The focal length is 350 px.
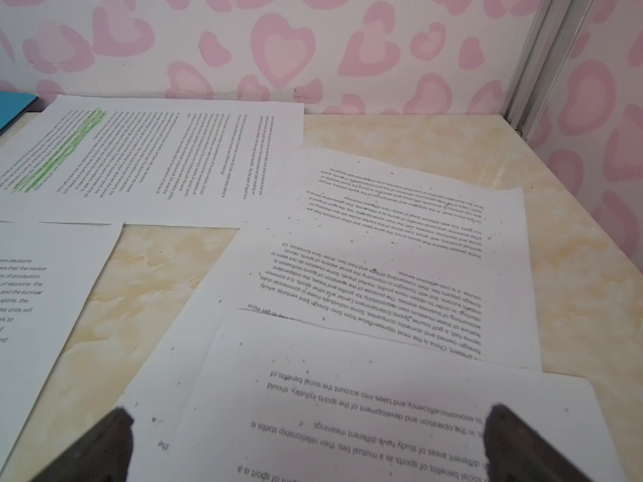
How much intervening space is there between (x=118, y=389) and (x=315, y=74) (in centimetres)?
36.1

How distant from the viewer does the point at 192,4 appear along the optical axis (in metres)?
0.36

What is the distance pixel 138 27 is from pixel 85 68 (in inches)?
3.28

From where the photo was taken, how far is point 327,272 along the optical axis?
247mm

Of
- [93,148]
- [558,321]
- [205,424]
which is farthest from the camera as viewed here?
[93,148]

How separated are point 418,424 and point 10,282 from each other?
26.5 cm

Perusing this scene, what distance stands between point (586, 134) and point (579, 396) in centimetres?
28.6

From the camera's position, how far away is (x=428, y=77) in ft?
1.41

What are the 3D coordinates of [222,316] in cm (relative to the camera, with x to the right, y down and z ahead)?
(-6.1, 4.3, 21.9)

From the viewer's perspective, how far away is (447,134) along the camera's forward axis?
389 mm

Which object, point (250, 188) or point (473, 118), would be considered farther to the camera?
point (473, 118)

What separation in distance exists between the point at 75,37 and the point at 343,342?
42.0 centimetres

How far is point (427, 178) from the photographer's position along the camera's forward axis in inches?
12.95

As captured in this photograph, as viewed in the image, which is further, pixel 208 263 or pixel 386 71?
pixel 386 71

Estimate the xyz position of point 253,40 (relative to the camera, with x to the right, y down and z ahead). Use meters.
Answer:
(-0.077, -0.211, 0.386)

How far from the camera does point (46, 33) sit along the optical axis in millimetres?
365

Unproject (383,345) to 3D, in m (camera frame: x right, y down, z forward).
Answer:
(0.036, 0.057, 0.213)

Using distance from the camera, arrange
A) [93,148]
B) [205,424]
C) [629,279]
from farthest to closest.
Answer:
[93,148]
[629,279]
[205,424]

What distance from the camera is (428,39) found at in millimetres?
401

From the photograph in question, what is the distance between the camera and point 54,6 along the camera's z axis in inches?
13.74

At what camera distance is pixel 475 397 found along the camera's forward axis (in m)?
0.20

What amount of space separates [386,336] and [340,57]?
31.7cm

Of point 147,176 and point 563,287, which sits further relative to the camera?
point 147,176
